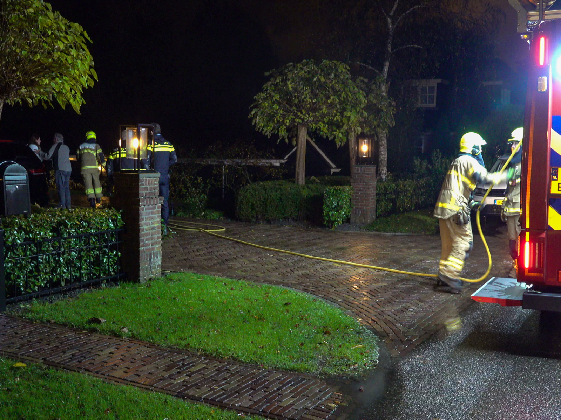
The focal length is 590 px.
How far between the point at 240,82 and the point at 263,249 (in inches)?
921

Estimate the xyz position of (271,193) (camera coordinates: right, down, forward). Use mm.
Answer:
(-216, -395, 13647)

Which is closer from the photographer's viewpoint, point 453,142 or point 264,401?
point 264,401

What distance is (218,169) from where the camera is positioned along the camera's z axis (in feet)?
55.9

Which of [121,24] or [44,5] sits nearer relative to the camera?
[44,5]

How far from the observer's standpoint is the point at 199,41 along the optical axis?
33041mm

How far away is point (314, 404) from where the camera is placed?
426cm

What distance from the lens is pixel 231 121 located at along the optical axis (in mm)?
30331

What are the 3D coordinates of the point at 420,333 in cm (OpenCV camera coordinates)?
(144, 127, 605)

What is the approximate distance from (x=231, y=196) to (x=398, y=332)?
11.1 metres

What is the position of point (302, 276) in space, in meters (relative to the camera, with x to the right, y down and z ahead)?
(0.31, 0.95, 8.45)

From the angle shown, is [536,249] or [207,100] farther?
[207,100]

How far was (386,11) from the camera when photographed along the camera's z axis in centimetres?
1998

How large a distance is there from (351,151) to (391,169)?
331 inches

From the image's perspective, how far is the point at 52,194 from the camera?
17245 millimetres

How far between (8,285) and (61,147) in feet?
22.3

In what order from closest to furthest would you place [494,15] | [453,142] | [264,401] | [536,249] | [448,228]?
[264,401] < [536,249] < [448,228] < [494,15] < [453,142]

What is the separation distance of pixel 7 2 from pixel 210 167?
10013 mm

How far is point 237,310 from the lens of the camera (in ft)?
21.0

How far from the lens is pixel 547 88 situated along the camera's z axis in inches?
202

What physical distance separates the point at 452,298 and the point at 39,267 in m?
5.01

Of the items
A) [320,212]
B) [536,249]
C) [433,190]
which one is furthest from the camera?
[433,190]

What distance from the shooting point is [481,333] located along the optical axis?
6.07 meters
